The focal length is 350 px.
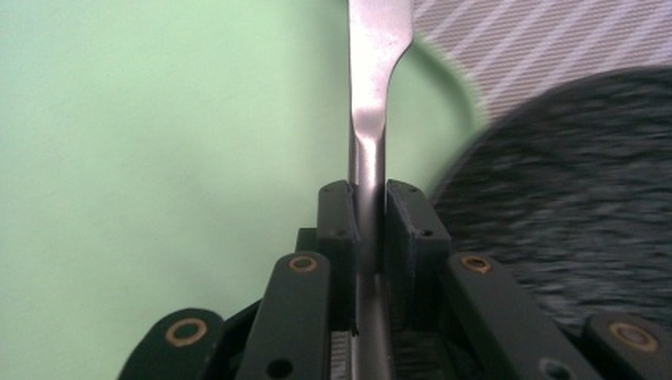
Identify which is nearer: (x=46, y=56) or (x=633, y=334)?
(x=633, y=334)

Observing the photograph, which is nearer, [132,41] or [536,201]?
[536,201]

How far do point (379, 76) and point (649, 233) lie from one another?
0.397 feet

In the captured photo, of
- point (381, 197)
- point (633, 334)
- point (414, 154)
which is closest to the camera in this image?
point (633, 334)

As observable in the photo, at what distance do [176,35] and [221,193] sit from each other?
78 millimetres

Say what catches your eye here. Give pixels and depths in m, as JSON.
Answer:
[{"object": "tray", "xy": [159, 159], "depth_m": 0.154}, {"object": "dark round plate", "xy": [571, 220], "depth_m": 0.130}]

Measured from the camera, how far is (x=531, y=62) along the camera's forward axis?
0.150m

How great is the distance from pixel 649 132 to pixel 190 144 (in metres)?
0.183

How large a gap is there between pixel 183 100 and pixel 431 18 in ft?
0.386

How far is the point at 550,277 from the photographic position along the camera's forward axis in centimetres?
12.9

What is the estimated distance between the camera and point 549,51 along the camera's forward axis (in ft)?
0.491

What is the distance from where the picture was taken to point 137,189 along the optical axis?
0.153 meters

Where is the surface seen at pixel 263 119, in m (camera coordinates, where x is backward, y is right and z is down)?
(-0.153, -0.032, -0.031)

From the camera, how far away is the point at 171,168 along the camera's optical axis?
15.3cm

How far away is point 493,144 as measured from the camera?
0.408ft

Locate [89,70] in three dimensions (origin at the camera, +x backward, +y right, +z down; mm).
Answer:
(-160, -115, -56)

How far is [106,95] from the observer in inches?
6.23

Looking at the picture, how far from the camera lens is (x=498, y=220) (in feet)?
0.417
